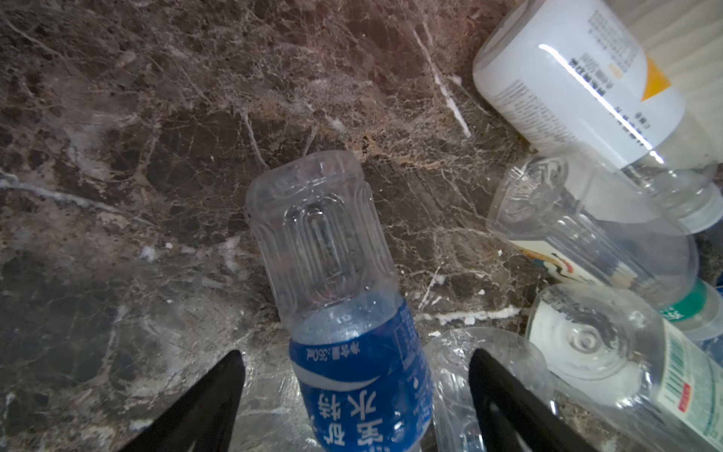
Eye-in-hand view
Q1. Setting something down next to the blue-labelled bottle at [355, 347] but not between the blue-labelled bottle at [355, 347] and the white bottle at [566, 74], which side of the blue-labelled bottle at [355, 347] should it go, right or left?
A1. Left

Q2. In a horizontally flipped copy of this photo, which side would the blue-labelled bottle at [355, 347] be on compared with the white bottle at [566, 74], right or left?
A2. Right

